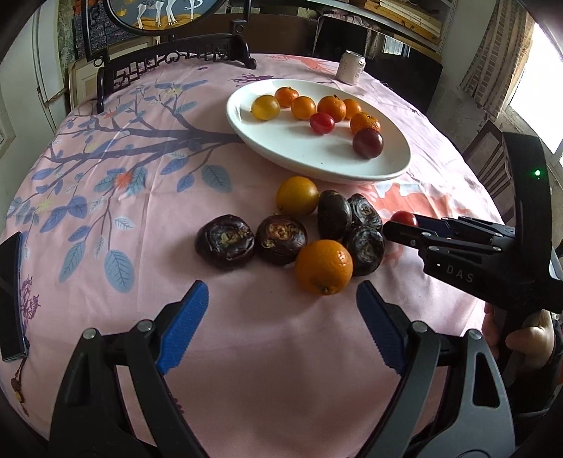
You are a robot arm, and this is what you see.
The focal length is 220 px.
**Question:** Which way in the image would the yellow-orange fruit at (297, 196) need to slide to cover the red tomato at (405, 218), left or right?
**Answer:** right

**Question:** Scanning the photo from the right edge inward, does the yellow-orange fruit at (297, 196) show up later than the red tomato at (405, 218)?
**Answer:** yes

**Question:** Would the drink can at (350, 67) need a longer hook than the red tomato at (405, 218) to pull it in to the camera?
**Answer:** yes

